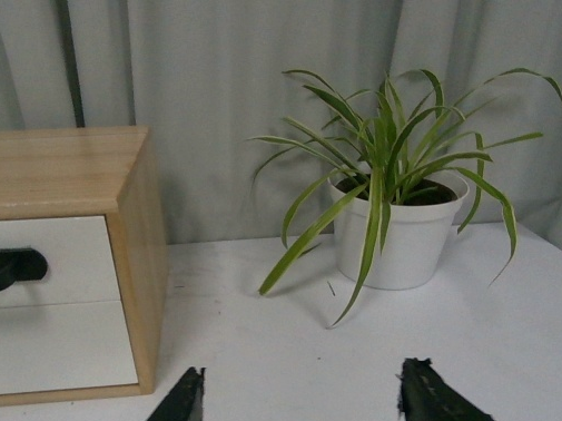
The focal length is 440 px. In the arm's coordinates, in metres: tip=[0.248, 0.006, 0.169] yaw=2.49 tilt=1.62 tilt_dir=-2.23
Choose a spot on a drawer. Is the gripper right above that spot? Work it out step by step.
Drawer: at (18, 350)
Going straight down, the gripper lands: below the image
Offset right in the image ≈ -0.219 m
Offset up in the image ≈ 0.248 m
Image right, in the arm's axes = (cos(yaw), sin(yaw)) = (cos(2.49), sin(2.49)) = (-0.795, 0.606)
Image up, in the arm's axes = (-sin(yaw), cos(yaw)) = (-0.606, -0.795)
Move = offset right * image right + offset up * image up = -0.219 * (-0.795, 0.606) + 0.248 * (-0.606, -0.795) = (0.024, -0.330) m
Target = tip + move = (0.248, 0.006) + (0.024, -0.330) = (0.272, -0.324) m
Length of the move = sqrt(0.024^2 + (-0.330)^2) = 0.331 m
Lined up (within 0.02 m)? 0.331 >= 0.02, so no
